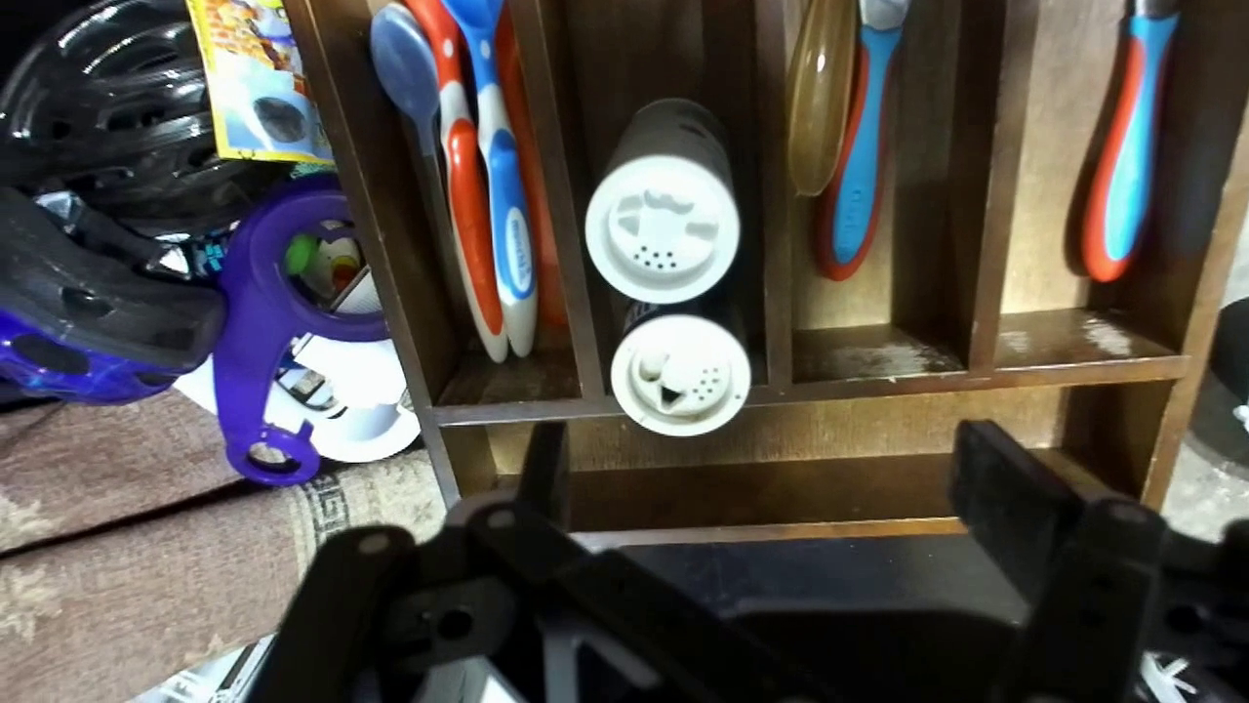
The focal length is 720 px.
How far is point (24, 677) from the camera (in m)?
0.676
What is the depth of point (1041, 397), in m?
0.301
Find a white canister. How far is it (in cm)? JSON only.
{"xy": [661, 216], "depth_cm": 18.5}
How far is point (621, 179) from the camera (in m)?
0.180
